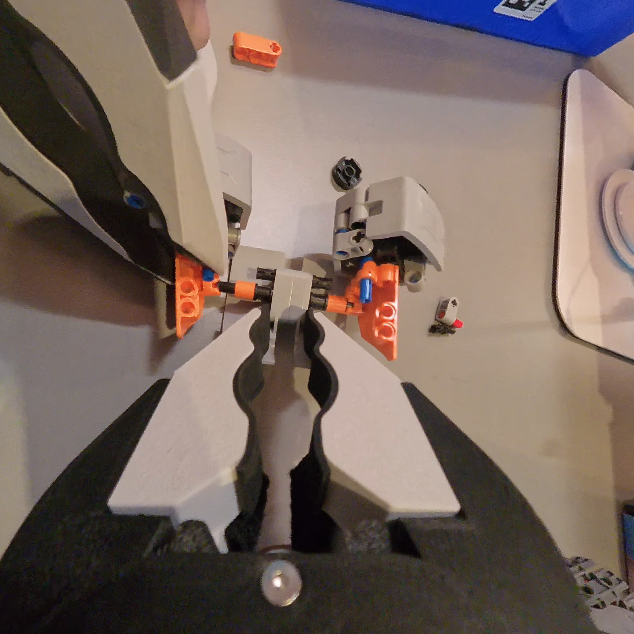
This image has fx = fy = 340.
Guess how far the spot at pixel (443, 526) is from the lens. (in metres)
~0.060 metres
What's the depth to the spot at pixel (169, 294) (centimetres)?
~14.3 centimetres
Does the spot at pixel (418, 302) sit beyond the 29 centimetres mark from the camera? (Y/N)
N
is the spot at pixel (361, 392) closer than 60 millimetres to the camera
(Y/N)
N
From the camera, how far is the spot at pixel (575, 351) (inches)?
~10.5 inches
